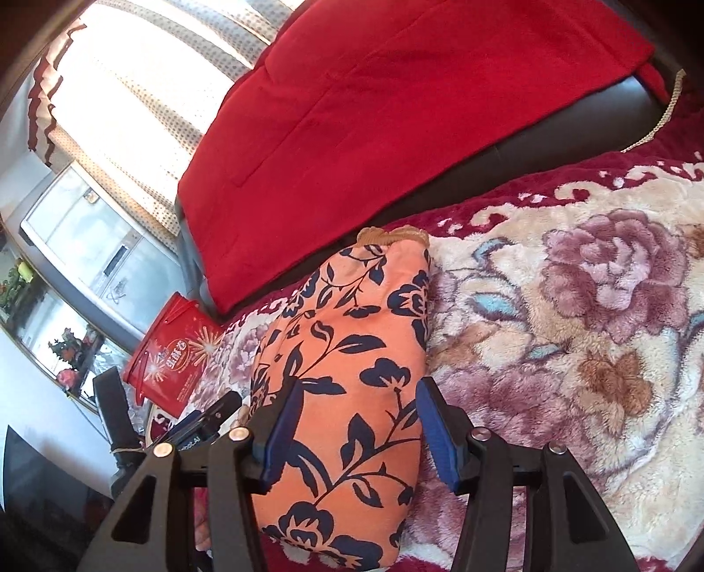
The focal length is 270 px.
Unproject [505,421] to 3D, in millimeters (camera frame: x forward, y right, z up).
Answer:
(135, 91, -68)

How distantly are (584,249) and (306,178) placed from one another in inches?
17.93

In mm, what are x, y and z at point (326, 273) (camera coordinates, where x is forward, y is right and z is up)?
(254, -28, 35)

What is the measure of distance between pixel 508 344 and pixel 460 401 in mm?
51

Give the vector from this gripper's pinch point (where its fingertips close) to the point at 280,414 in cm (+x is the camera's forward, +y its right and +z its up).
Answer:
(-3.9, -2.8, -0.1)

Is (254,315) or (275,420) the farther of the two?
(254,315)

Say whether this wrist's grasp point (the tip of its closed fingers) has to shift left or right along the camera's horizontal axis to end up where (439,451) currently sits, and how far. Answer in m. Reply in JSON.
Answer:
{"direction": "right", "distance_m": 0.028}

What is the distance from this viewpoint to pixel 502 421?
0.14m

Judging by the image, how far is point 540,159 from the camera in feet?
0.81

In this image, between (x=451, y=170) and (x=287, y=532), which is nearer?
(x=287, y=532)

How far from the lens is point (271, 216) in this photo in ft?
1.77

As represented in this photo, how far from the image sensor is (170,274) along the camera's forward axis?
1163 mm

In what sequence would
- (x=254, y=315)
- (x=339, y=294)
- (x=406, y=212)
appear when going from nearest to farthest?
(x=339, y=294), (x=406, y=212), (x=254, y=315)

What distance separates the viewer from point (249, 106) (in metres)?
0.46

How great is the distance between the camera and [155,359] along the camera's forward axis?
55.6 centimetres

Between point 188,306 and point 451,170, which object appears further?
point 188,306

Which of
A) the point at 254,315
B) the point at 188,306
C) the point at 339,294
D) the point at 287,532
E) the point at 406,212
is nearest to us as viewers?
the point at 287,532

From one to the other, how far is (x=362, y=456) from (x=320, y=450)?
26mm

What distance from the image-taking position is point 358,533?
10.7 cm

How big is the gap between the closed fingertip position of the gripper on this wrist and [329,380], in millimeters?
51

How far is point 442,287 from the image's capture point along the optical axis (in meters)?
0.24

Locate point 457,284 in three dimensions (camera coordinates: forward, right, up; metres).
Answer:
(0.228, 0.091, 0.022)

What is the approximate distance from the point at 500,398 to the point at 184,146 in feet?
3.96

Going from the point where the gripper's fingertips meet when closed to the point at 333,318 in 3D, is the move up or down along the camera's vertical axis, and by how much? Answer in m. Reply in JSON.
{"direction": "up", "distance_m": 0.029}

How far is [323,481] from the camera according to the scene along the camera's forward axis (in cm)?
13.5

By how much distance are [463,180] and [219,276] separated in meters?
0.69

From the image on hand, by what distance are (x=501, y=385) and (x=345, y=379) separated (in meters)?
0.10
